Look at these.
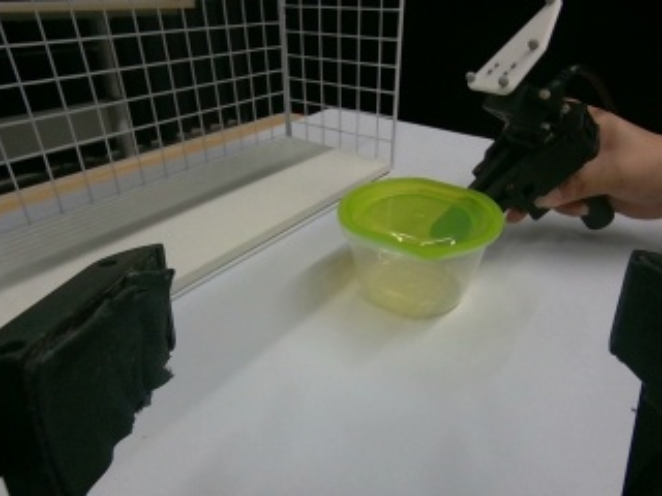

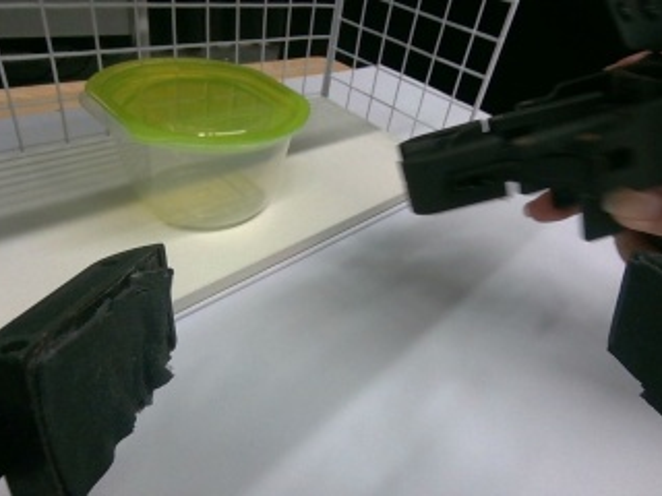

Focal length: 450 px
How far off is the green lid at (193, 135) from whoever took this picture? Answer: 0.203 m.
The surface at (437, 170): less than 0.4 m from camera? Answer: Yep.
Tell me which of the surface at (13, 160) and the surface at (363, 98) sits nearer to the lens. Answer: The surface at (13, 160).
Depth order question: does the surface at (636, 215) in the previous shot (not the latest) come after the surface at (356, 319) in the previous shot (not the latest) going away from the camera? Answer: Yep.
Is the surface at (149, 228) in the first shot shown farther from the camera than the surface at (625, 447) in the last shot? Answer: Yep.
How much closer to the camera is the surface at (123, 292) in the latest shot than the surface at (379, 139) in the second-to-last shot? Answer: 0.528 m.
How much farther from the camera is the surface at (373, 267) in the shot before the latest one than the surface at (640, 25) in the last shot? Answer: 0.120 m.
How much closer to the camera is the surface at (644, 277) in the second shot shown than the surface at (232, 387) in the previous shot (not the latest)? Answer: 0.166 m.
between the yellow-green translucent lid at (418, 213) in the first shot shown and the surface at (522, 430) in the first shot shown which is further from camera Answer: The yellow-green translucent lid at (418, 213) in the first shot shown.
